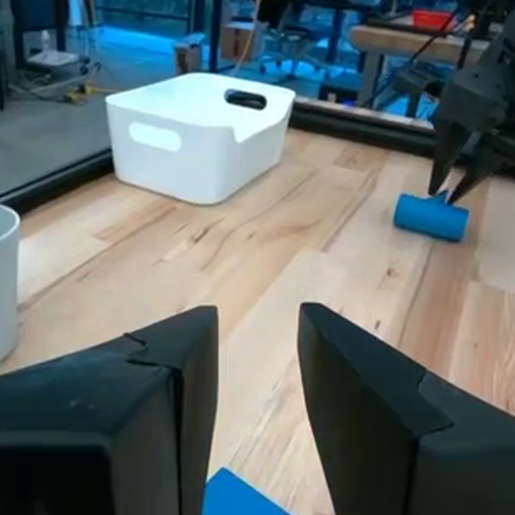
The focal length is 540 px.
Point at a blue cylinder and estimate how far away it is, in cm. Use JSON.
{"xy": [424, 216], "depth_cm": 48.8}
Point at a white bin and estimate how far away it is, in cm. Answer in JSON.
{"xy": [196, 144], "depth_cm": 48.5}
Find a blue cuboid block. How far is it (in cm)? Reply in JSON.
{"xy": [244, 502], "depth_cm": 20.8}
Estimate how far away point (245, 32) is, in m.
4.235
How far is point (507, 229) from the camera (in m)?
0.519
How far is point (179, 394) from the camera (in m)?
0.068
